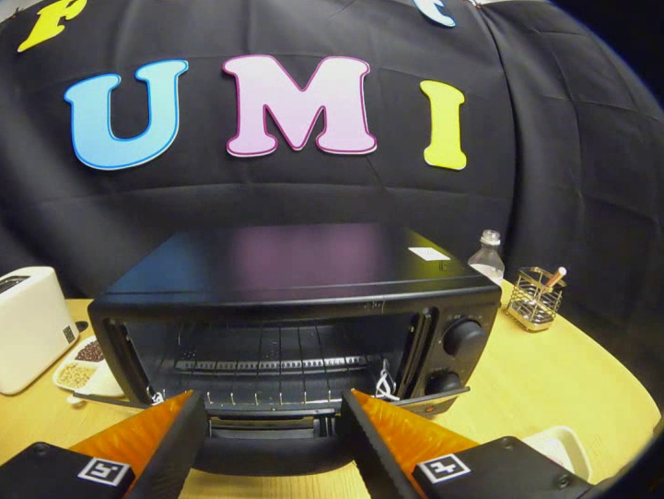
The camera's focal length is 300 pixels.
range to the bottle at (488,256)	0.426 m.
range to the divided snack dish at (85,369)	0.297 m.
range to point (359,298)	0.203 m.
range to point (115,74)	0.488 m.
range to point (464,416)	0.284 m.
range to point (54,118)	0.460 m.
